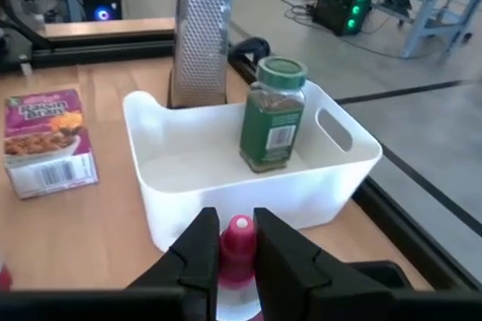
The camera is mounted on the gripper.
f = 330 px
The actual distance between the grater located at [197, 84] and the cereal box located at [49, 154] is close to 189 millimeters.
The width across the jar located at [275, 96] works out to 53 millimeters.
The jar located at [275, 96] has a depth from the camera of 291 millimeters.
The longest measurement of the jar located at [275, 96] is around 112 millimeters.
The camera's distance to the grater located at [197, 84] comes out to 398 millimeters.
